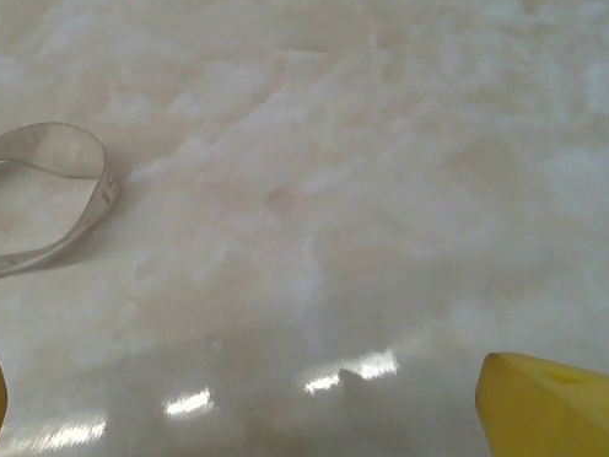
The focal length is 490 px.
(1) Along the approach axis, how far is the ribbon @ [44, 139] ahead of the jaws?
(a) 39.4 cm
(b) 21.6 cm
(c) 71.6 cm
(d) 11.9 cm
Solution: d
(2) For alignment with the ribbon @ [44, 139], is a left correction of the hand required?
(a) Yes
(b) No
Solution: a
